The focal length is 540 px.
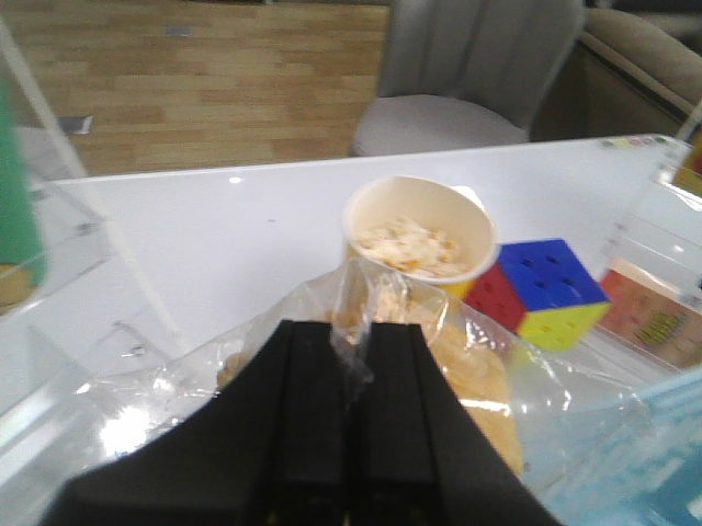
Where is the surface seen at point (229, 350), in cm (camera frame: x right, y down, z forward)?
(-4.5, 4.1, 20.0)

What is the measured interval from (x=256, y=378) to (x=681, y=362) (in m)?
0.578

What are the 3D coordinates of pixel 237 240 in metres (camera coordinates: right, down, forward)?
(-0.133, 0.002, 0.624)

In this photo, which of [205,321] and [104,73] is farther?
[104,73]

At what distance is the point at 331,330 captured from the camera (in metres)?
0.111

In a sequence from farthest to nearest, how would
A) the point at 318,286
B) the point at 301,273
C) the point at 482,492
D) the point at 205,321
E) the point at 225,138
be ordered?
the point at 225,138, the point at 301,273, the point at 205,321, the point at 318,286, the point at 482,492

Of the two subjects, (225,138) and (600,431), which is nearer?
(600,431)

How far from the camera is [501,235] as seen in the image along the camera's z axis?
691mm

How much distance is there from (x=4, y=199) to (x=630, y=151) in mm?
896

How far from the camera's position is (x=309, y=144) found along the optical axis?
210.5 cm

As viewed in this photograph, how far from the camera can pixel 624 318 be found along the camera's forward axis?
0.557 meters

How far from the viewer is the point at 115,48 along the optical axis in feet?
8.077

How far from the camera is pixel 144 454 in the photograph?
72 millimetres

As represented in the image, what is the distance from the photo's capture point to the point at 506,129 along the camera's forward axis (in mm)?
1423

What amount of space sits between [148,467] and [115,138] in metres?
2.111

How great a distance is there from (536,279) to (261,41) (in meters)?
2.528

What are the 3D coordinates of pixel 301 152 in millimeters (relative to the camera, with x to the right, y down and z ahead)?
(-194, -328, 2053)

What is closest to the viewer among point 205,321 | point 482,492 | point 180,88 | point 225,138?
point 482,492

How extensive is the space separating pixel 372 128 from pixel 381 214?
36.97 inches

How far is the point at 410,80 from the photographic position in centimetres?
147.1

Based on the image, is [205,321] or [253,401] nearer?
[253,401]

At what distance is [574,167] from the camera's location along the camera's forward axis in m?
0.835

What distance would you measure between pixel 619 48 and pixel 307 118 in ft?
3.898
